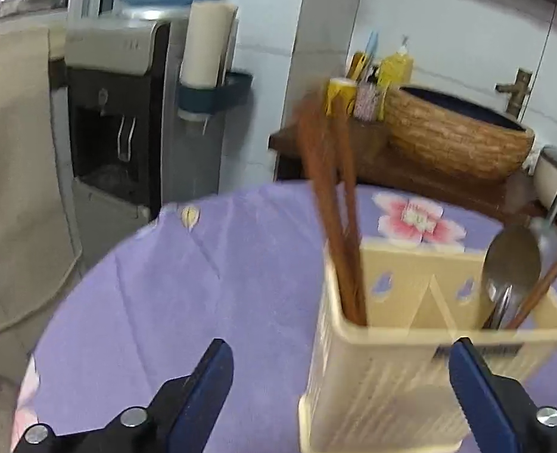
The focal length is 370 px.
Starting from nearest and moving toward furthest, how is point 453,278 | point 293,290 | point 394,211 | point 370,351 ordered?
point 370,351 < point 453,278 < point 293,290 < point 394,211

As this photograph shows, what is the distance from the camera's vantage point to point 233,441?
236 mm

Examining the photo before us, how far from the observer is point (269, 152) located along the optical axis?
0.918m

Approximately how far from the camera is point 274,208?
1.661 feet

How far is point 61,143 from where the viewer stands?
82.1 cm

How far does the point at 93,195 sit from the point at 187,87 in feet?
1.278

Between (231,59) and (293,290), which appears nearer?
(293,290)

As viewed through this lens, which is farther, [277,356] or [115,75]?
[115,75]

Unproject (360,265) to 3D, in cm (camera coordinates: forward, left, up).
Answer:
(18.6, -4.2, -2.0)

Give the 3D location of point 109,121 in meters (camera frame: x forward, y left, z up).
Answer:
(0.775, 0.402, 0.244)

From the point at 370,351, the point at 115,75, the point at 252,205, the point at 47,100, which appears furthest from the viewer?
the point at 47,100

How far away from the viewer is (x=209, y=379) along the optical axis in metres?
0.097

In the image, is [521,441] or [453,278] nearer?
[521,441]

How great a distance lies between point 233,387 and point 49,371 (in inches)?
6.66

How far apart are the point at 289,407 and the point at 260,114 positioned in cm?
74.6

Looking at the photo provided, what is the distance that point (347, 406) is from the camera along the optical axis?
0.178 meters

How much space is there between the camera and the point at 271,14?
750 mm

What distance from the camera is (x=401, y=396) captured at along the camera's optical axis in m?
0.170

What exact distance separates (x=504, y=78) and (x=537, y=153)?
0.825ft

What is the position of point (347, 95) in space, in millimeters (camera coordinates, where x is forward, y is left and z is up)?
(988, -185, 375)

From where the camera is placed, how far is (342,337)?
5.75 inches

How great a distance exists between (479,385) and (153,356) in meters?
0.277

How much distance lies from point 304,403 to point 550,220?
0.229m
